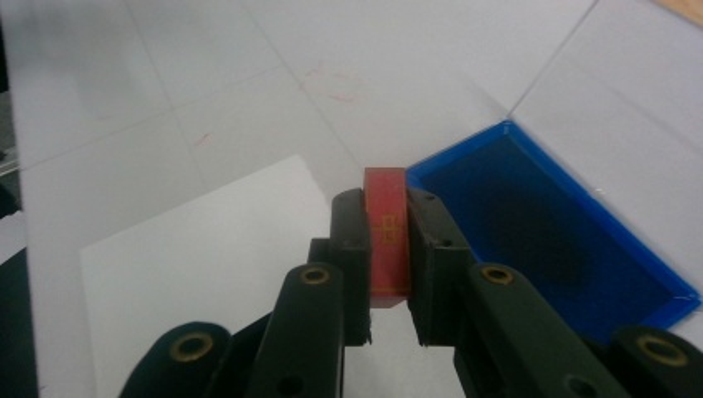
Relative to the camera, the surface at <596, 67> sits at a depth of 0.268 m.
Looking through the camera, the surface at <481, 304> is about 0.064 m away.
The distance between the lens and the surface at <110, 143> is 0.252 m.
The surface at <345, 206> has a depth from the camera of 0.096 m.
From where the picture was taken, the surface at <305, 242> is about 0.207 m away.
